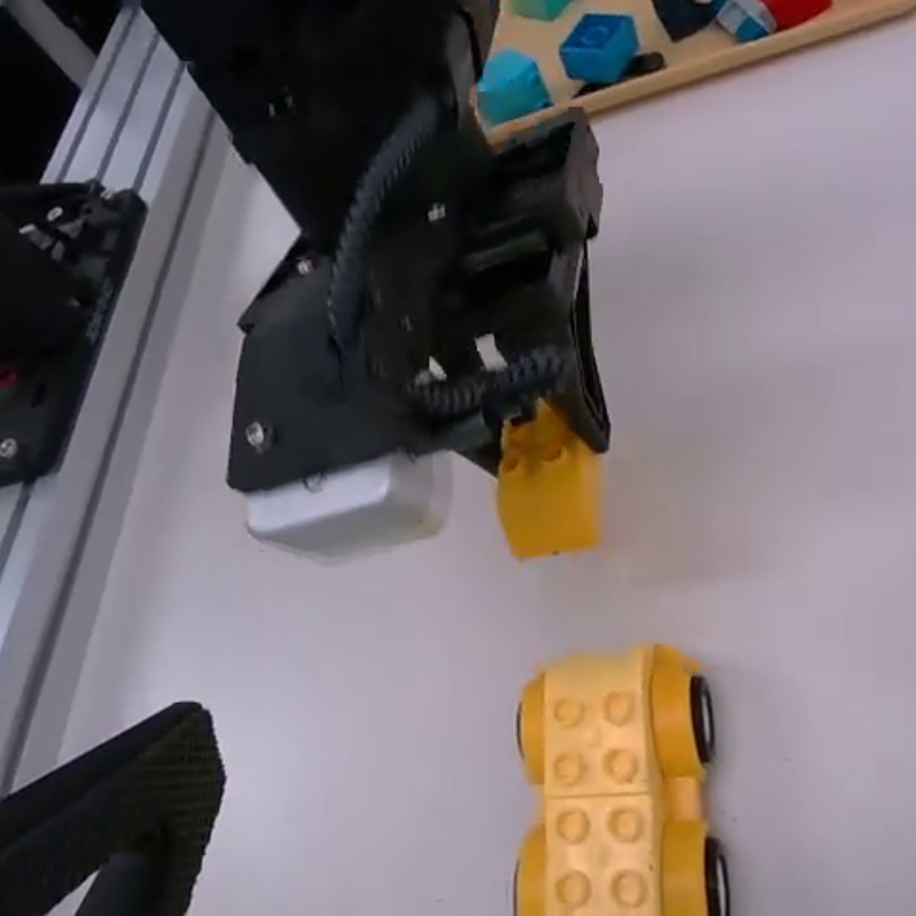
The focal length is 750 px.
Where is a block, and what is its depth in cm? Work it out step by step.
Location: (600, 48)
Edge pixels: (560, 48), (638, 48)
Size in pixels = 638 - 560 = 78 px
True size ~ 4.3 cm
Distance = focal length * true size / size in pixels = 750 * 4.3 / 78 = 41.3 cm
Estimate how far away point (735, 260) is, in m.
0.339
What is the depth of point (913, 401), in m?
0.280
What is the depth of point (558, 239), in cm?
18.8
